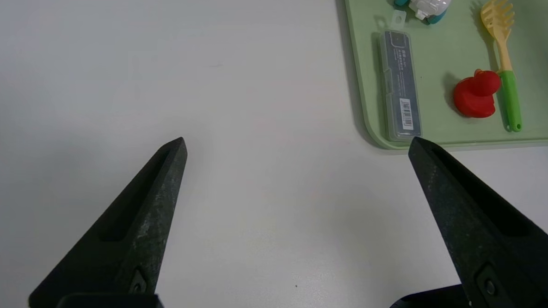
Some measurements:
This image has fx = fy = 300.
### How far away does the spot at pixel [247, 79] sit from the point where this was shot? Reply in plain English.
Around 293 millimeters.

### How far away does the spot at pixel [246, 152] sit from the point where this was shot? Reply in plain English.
Around 278 millimeters.

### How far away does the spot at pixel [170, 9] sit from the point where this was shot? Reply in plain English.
Around 288 millimeters.

